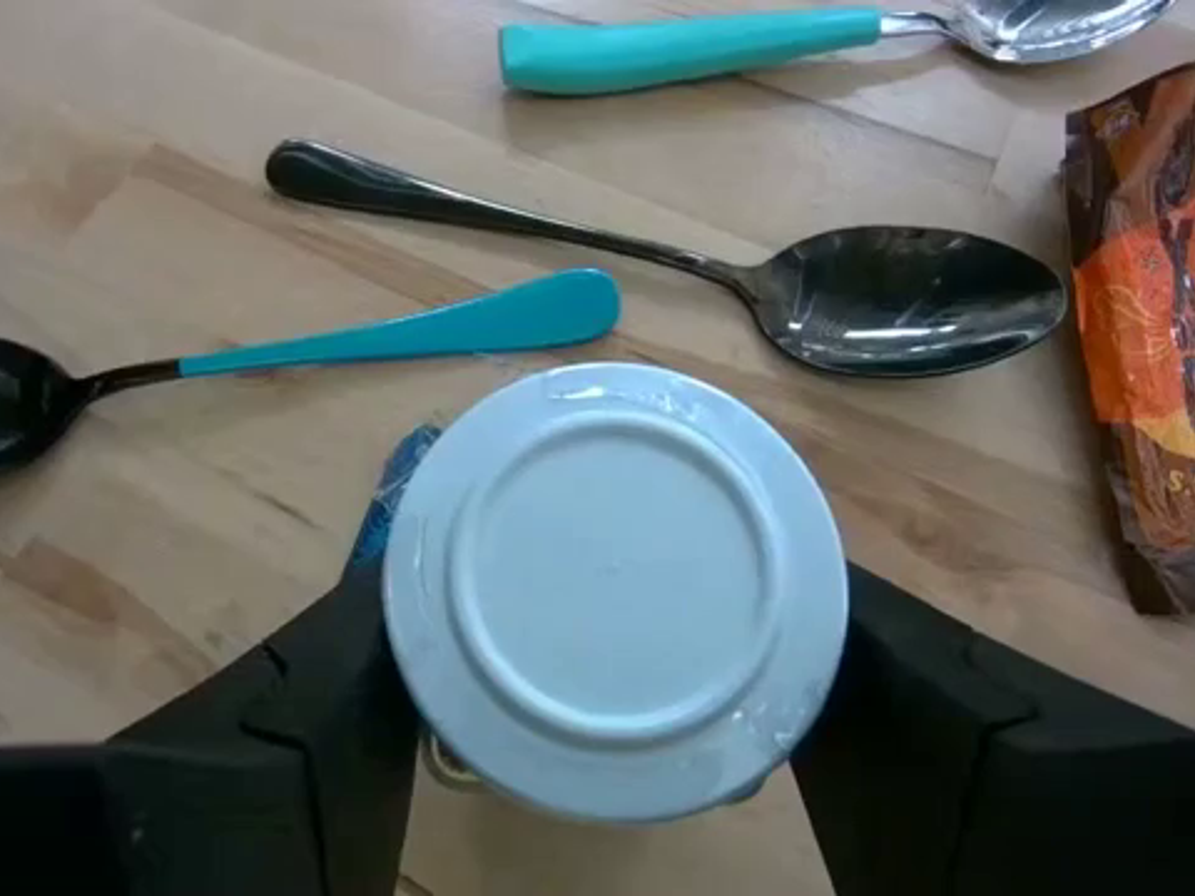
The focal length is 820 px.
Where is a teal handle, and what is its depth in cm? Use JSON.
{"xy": [573, 60], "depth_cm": 22.6}
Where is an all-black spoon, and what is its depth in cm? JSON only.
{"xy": [877, 299], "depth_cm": 18.5}
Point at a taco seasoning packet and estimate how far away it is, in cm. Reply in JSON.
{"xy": [1193, 195], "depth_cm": 18.7}
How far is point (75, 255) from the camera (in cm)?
22.2
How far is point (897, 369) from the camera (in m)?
0.186
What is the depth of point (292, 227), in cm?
22.3
